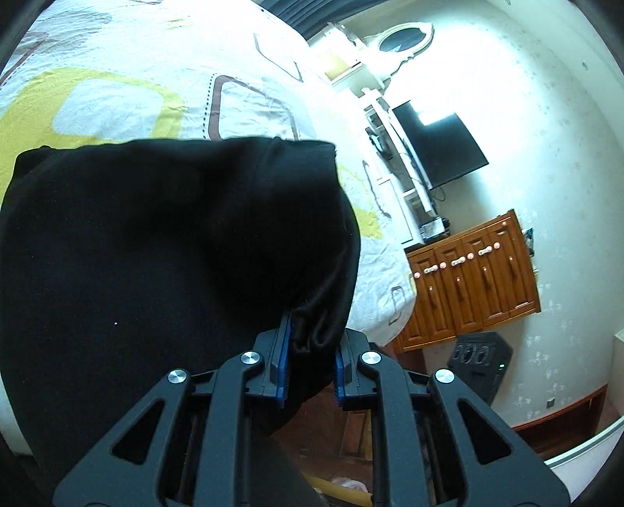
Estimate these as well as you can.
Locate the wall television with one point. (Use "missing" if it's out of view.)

(x=436, y=148)

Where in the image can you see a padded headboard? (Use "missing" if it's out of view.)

missing

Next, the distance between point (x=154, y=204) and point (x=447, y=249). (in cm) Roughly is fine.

156cm

